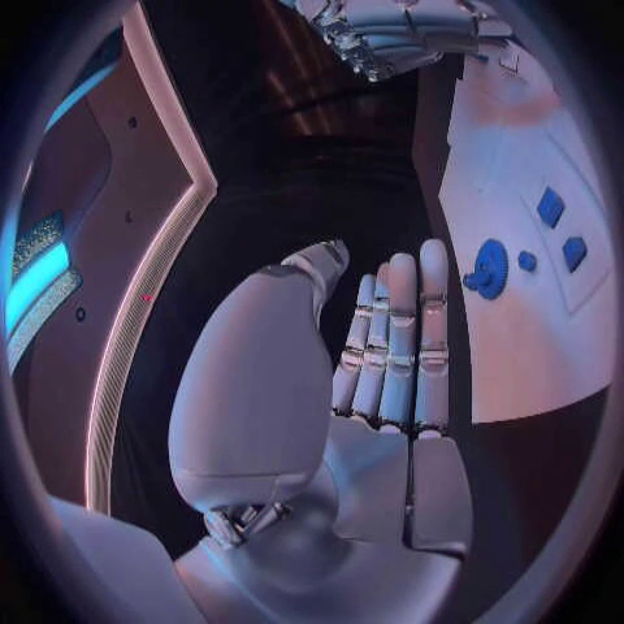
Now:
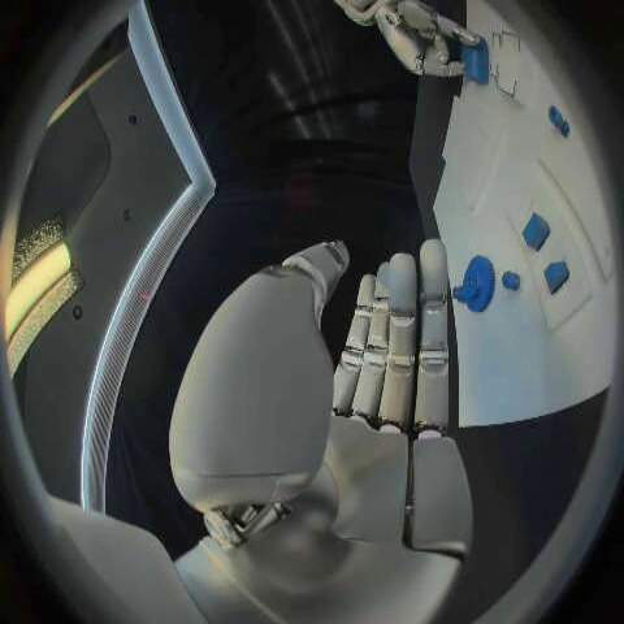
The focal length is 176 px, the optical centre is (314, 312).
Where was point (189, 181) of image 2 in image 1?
[190, 181]
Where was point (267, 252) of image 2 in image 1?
[268, 252]
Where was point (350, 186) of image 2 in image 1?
[352, 181]
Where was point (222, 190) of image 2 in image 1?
[224, 190]
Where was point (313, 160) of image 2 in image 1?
[314, 156]
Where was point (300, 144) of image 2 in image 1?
[301, 141]
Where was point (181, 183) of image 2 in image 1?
[182, 184]
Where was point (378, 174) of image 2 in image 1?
[381, 168]
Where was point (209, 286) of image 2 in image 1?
[211, 286]
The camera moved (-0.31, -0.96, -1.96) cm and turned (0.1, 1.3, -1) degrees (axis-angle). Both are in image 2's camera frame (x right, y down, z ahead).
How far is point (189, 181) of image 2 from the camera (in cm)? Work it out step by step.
Same point in image 1: (190, 181)
Lens distortion: too large to triangulate
Estimated depth ≈ 121.1 cm
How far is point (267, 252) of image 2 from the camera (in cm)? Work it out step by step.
Same point in image 1: (268, 252)
Lens distortion: too large to triangulate
Estimated depth ≈ 93.5 cm
